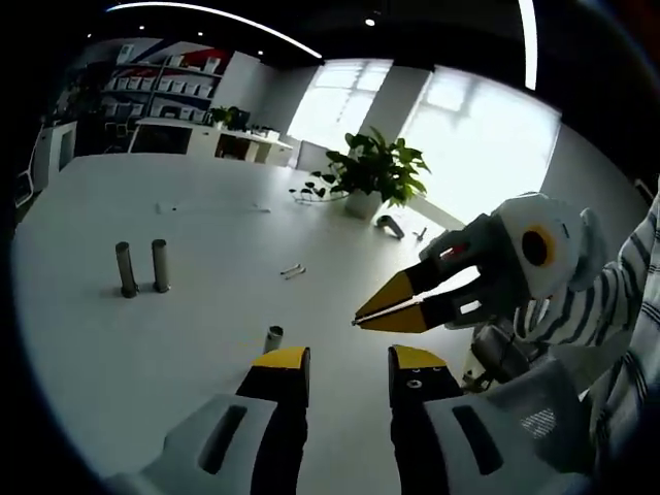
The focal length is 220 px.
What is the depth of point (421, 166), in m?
0.729
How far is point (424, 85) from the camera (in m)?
2.027
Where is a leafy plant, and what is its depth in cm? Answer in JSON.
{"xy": [378, 167], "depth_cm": 76.4}
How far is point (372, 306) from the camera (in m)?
0.152
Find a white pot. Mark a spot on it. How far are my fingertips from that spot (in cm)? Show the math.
Where the fingertips would meet: pixel (351, 354), depth ≈ 11.6 cm
White pot: pixel (363, 205), depth ≈ 84.0 cm
Forward = object depth - fingertip depth = 84.0 - 11.6 = 72.4 cm
Right of the fingertips ≈ 6.7 cm
Down from the fingertips ≈ -24.0 cm
Straight-line distance = √(forward² + right² + down²) = √(72.4² + 6.7² + (-24.0)²) = 76.6 cm
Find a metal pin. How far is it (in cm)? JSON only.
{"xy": [161, 284], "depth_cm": 19.4}
